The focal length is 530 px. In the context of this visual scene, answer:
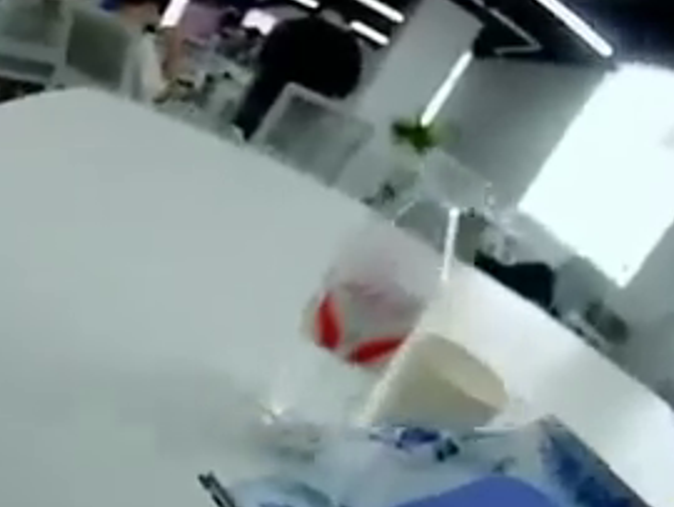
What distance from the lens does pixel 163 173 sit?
24.88 inches

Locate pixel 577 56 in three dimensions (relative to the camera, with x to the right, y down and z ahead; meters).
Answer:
(2.369, -2.111, 4.684)

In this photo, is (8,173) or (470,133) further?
(470,133)

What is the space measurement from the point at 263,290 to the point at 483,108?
19.934ft

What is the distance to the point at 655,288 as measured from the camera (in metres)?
2.87

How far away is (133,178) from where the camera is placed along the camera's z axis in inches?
22.13

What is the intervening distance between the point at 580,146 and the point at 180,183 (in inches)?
168.86

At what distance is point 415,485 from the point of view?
0.570 feet

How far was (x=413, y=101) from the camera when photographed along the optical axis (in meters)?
5.62

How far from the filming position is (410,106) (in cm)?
563.1

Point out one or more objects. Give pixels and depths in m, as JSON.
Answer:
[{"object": "red label", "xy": [368, 298], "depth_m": 0.258}, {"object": "paper cup", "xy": [445, 380], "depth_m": 0.277}]

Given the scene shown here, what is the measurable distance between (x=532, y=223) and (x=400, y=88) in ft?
7.10

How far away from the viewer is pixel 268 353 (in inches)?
14.46

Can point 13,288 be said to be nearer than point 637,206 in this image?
Yes

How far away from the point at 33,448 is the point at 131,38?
7.009 ft

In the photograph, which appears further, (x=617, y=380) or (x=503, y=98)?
(x=503, y=98)

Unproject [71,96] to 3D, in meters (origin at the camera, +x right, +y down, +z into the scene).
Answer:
(-0.445, -0.304, 0.824)

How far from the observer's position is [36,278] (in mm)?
303
